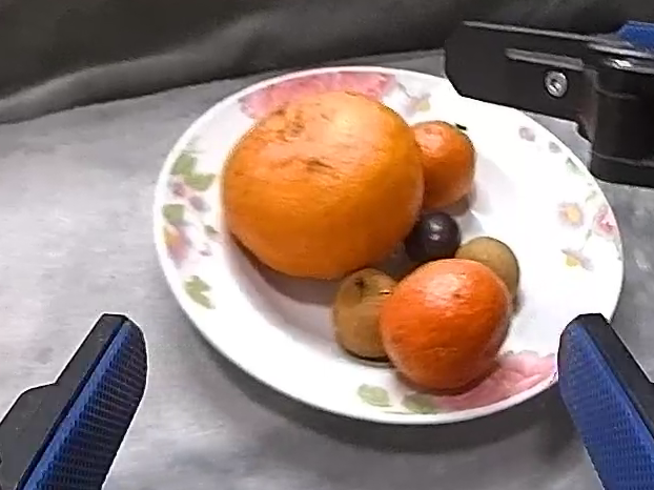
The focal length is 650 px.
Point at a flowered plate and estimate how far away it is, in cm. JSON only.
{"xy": [536, 198], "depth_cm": 27.1}
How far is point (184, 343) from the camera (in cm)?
21.6
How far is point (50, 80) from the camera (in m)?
0.309
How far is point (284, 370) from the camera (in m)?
0.186
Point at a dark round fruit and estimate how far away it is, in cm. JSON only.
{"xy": [437, 237], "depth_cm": 24.5}
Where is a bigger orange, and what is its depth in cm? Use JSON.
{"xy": [321, 188], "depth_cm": 20.7}
